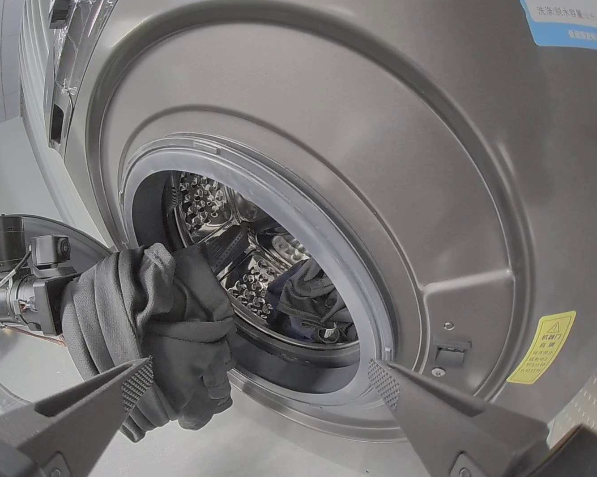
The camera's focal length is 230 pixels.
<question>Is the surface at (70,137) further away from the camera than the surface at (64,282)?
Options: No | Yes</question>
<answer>Yes</answer>
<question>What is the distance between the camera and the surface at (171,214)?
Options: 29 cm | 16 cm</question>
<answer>29 cm</answer>
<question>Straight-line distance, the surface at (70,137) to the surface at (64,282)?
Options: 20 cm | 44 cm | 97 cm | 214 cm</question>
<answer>20 cm</answer>
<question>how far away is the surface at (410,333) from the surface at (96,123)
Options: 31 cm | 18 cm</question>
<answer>31 cm</answer>
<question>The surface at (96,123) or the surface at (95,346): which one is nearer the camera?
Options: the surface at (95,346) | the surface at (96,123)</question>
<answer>the surface at (95,346)</answer>
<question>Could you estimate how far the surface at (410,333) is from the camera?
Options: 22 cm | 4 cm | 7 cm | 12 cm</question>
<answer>12 cm</answer>
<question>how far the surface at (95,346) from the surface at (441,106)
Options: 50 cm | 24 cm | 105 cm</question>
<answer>24 cm</answer>
